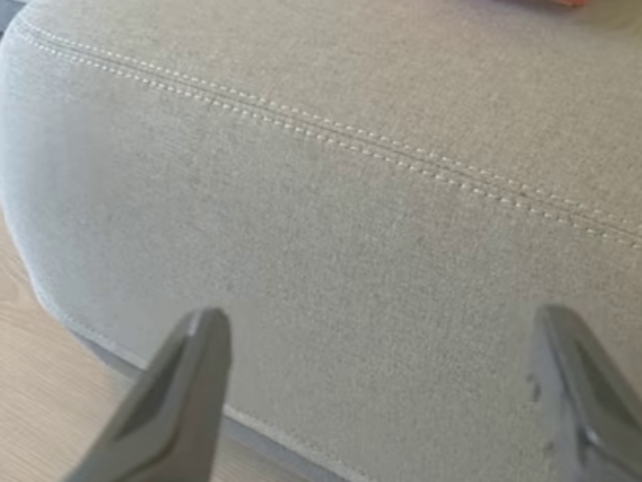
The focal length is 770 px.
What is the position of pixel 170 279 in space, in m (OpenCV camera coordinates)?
(-0.091, 0.024, 0.485)

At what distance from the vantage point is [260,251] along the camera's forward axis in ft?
1.397

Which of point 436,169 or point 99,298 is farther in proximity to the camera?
point 99,298

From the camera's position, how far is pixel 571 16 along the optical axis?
412 mm

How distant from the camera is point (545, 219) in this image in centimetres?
33.2

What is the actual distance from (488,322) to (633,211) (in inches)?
3.24

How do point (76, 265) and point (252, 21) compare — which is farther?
point (76, 265)

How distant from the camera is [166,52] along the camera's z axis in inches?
17.54

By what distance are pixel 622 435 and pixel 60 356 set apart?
2.361 feet

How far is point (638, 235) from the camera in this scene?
12.46 inches

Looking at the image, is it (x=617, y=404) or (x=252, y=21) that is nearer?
(x=617, y=404)

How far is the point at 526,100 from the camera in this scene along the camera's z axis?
362 millimetres

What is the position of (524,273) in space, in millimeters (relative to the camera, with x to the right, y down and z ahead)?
(90, 15, 338)

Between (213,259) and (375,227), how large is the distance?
0.384 ft

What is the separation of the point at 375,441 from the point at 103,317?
228 millimetres

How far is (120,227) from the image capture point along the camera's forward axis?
492 millimetres

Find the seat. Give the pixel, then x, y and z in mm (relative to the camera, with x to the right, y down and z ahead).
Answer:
[425, 88], at (51, -75, 379)

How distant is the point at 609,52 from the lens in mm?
383
